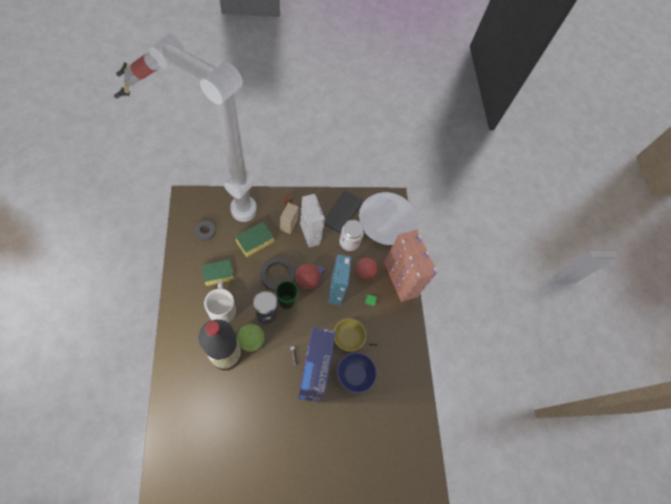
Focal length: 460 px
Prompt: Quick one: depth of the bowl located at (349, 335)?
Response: Approximately 1.43 m

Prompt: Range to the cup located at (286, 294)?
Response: Approximately 1.45 m

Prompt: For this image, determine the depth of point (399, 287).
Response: Approximately 1.47 m

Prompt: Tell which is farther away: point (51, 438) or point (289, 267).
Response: Point (51, 438)

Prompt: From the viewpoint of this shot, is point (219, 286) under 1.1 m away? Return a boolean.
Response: False

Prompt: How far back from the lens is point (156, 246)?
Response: Approximately 2.21 m

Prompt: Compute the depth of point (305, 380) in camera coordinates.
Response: Approximately 1.15 m

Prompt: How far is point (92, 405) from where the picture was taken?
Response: Approximately 1.90 m

